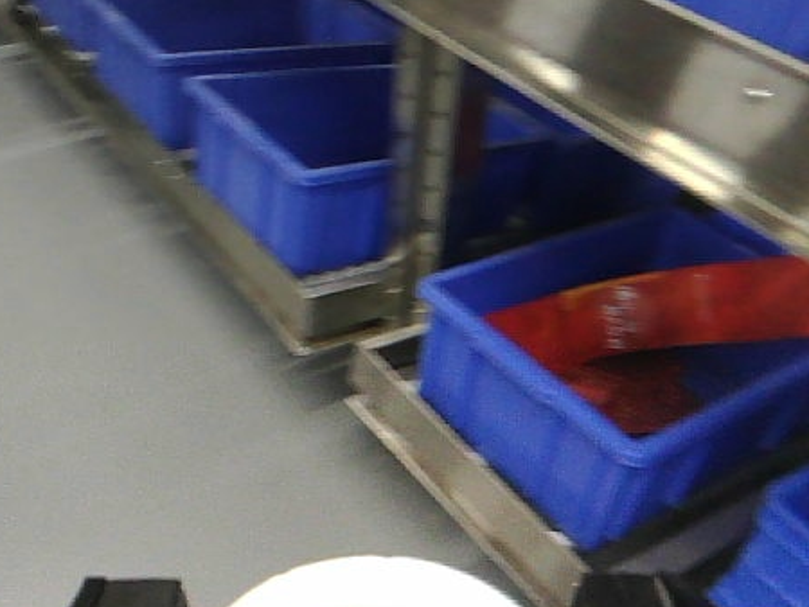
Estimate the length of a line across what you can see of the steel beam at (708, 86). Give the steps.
Physical span ≈ 11.3 cm
Endpoints: (658, 173), (738, 35)
Span in the image = √((738 − 658)² + (173 − 35)²) = 160 px
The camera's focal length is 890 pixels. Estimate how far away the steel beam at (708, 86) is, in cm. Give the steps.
Distance = focal length × physical span / span in the image = 890 × 11.3 / 160 = 62.9 cm
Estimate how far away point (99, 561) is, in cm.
129.3
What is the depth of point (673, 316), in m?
1.23
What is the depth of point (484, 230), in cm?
142.2
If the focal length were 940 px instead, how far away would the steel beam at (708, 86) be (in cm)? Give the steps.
Distance = focal length × physical span / span in the image = 940 × 11.3 / 160 = 66.4 cm
